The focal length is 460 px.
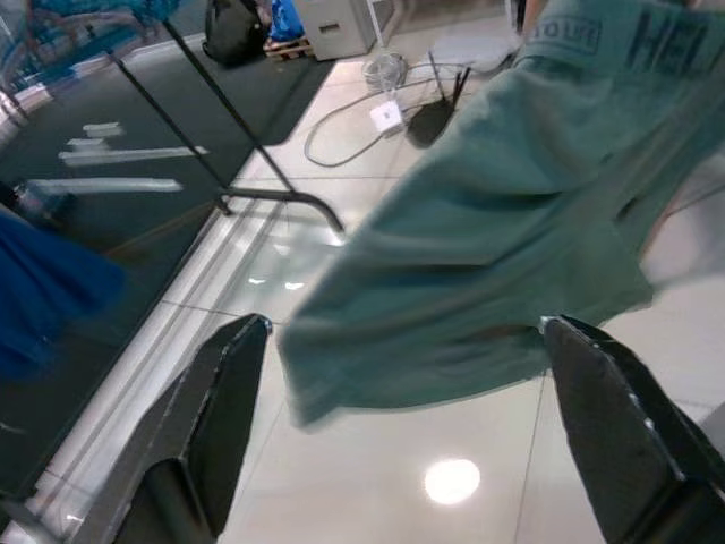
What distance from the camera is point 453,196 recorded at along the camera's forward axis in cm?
16.2

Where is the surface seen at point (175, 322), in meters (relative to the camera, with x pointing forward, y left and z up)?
(1.276, 0.530, -0.145)

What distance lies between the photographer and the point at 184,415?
0.072 meters

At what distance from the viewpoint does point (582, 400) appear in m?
0.091

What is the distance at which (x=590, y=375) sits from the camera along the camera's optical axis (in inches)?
3.51

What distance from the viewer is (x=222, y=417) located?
78mm

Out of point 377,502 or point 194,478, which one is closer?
point 194,478

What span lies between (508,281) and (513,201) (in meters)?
0.033

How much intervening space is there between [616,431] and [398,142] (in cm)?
139.0

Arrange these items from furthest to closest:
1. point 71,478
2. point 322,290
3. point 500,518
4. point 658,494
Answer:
1. point 71,478
2. point 500,518
3. point 322,290
4. point 658,494

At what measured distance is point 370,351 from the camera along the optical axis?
17.6 cm

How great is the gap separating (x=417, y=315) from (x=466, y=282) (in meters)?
0.023

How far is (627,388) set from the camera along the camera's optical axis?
0.078m

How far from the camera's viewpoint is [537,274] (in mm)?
191

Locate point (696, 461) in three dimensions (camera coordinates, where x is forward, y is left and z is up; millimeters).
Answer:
(65, -47, -27)

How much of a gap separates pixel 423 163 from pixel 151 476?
129mm

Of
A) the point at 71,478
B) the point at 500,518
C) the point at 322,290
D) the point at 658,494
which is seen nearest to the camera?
the point at 658,494

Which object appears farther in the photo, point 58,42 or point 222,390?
point 58,42

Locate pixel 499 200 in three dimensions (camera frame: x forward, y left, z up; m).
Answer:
(0.168, -0.049, 0.026)

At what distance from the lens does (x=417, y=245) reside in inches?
6.42

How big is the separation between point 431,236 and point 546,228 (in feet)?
0.162

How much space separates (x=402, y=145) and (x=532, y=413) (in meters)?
0.863

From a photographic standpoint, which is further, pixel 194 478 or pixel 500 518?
pixel 500 518
